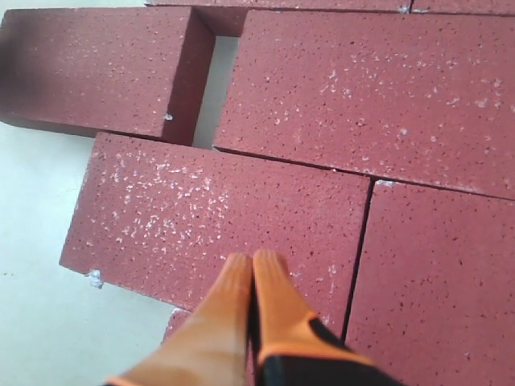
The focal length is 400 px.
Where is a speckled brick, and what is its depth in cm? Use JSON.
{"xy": [163, 209], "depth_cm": 31.6}
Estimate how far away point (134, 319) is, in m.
0.362
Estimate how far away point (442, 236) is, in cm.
24.2
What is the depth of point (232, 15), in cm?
34.5
